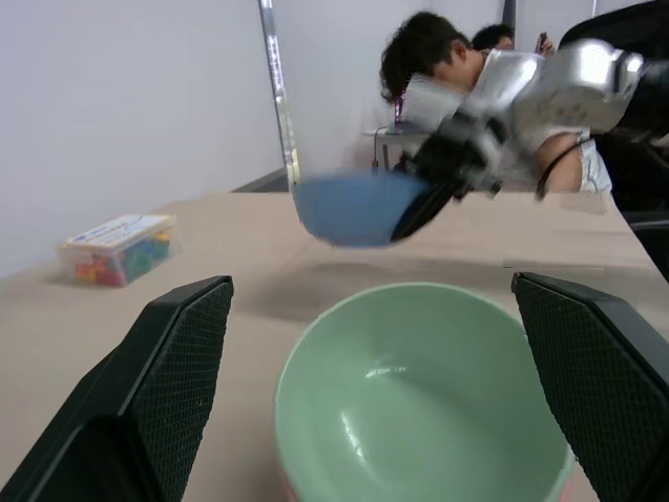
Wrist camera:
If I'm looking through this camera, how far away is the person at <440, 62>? It's 0.924 metres away.
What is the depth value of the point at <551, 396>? About 0.084 metres from the camera.
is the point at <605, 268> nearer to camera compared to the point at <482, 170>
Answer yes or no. No.
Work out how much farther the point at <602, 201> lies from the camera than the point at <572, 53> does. The gap is 0.275 metres.
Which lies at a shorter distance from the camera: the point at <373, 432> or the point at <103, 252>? The point at <373, 432> is nearer.
